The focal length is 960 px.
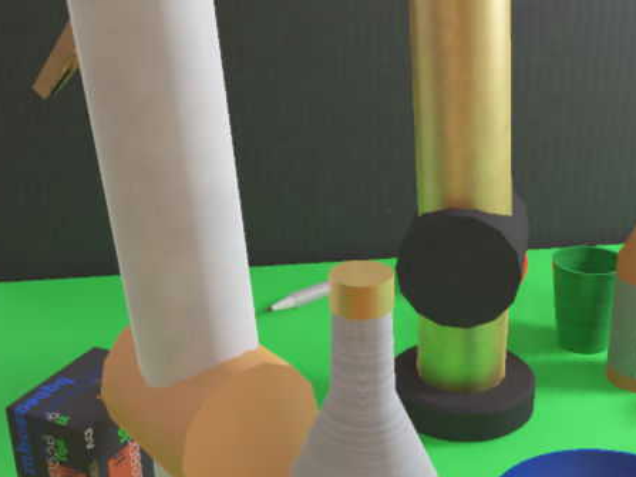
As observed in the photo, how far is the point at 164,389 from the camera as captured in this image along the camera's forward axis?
0.509 meters

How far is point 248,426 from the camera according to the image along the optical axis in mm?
509

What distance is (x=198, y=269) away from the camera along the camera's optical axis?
0.478 metres

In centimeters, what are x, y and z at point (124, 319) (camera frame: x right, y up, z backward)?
(-22.0, -9.2, -107.9)

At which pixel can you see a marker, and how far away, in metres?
[302, 296], 1.091 metres

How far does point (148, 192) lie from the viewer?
0.459 m

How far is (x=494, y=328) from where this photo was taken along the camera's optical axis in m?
0.839

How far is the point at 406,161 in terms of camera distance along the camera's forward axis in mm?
1193

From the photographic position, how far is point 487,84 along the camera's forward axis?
29.77 inches

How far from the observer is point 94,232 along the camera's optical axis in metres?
1.187
